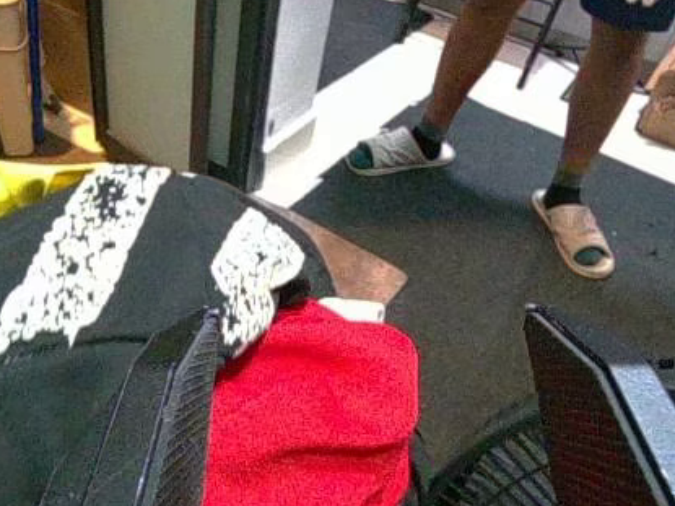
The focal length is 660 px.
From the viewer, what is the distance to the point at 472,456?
0.359 metres

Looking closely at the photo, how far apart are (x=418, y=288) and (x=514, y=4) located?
0.524 m

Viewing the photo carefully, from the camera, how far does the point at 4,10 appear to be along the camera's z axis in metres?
1.078

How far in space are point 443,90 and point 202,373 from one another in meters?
1.264

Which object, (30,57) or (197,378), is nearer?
(197,378)

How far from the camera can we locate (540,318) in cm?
11.1

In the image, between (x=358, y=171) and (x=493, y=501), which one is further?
(x=358, y=171)

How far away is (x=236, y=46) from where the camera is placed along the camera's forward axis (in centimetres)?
104.5

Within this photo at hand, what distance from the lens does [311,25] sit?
1.148 meters

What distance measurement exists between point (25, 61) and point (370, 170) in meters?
0.690

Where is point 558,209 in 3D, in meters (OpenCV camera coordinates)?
(0.424, -0.084, 1.286)

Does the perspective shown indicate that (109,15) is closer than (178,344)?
No

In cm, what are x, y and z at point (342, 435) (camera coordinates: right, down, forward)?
(0.1, 6.4, 23.1)

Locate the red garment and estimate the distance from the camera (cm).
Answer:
(304, 466), 22.4 cm

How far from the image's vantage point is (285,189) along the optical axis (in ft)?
4.120

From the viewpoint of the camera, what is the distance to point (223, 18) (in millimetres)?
995

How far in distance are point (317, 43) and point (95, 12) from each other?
1.291ft

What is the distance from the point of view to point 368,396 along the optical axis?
24.7 centimetres
